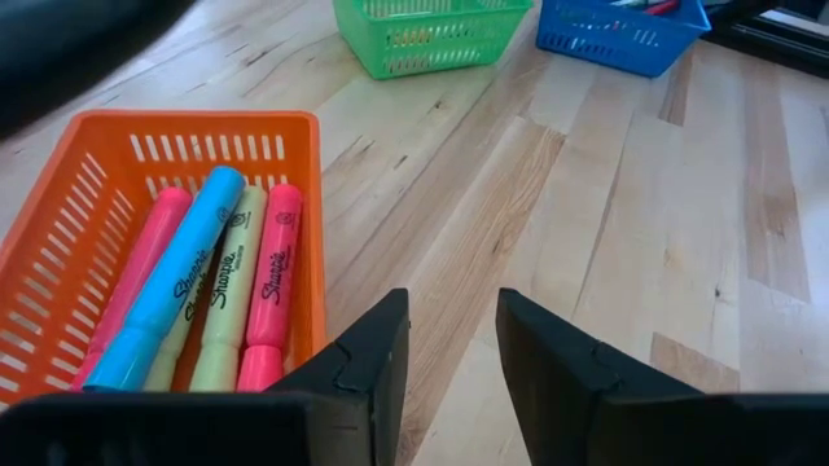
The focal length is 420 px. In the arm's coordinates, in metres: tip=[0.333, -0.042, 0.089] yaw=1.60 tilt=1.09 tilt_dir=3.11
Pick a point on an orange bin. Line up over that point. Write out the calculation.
Orange bin: at (127, 154)
Spot straight below the gripper: (415, 432)
Offset right in the picture ≈ -0.152 m
Offset up in the picture ≈ 0.112 m
Picture right, in the arm's axes = (cos(yaw), sin(yaw)) = (cos(1.60), sin(1.60)) = (-0.029, 1.000)
Picture up, in the arm's axes = (-sin(yaw), cos(yaw)) = (-1.000, -0.029)
Move = offset right × picture right + offset up × picture up = -0.152 × (-0.029, 1.000) + 0.112 × (-1.000, -0.029) = (-0.108, -0.155) m
Goal = tip + move = (0.333, -0.042) + (-0.108, -0.155) = (0.225, -0.197) m
Distance to move = √((-0.108)² + (-0.155)²) = 0.189 m
Lined up to begin with (within 0.02 m)? 0.189 ≥ 0.02, so no
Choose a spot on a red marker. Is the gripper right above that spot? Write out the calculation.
Red marker: at (266, 337)
Spot straight below the gripper: (415, 432)
Offset right in the picture ≈ -0.067 m
Offset up in the picture ≈ 0.030 m
Picture right, in the arm's axes = (cos(yaw), sin(yaw)) = (cos(1.60), sin(1.60)) = (-0.029, 1.000)
Picture up, in the arm's axes = (-sin(yaw), cos(yaw)) = (-1.000, -0.029)
Move = offset right × picture right + offset up × picture up = -0.067 × (-0.029, 1.000) + 0.030 × (-1.000, -0.029) = (-0.028, -0.068) m
Goal = tip + move = (0.333, -0.042) + (-0.028, -0.068) = (0.305, -0.110) m
Distance to move = √((-0.028)² + (-0.068)²) = 0.074 m
Lined up (within 0.02 m)? 0.074 ≥ 0.02, so no
